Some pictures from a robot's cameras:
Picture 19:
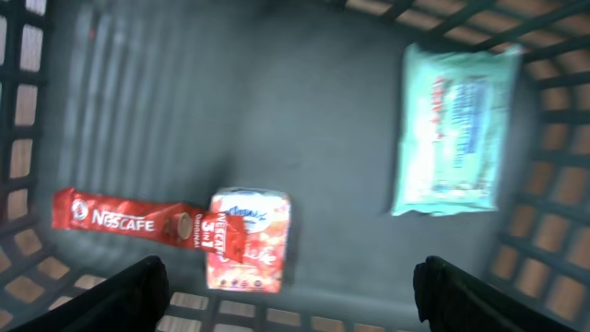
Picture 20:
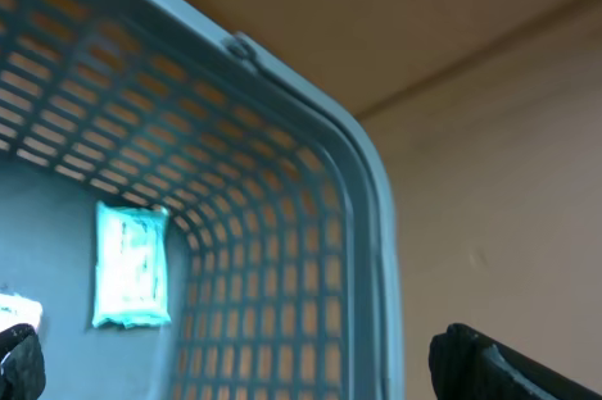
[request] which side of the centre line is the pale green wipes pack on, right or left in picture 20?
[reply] left
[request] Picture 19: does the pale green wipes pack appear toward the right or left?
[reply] right
